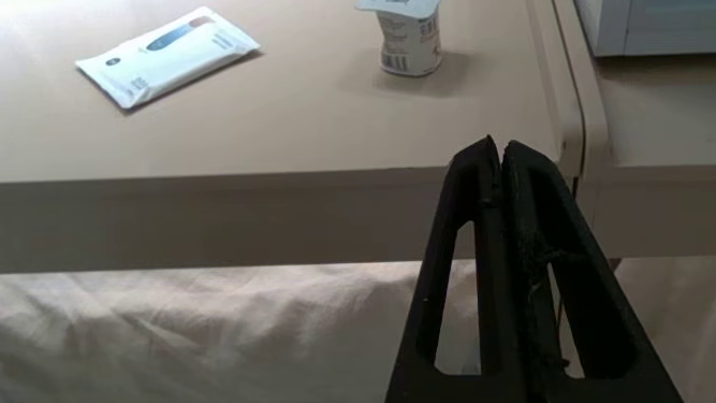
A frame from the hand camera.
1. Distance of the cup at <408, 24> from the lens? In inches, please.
About 20 inches
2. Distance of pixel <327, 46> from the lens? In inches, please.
About 24 inches
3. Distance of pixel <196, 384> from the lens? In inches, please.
About 33 inches
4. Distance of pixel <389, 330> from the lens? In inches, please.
About 30 inches
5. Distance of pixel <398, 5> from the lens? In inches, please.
About 20 inches
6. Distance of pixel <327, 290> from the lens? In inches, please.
About 31 inches
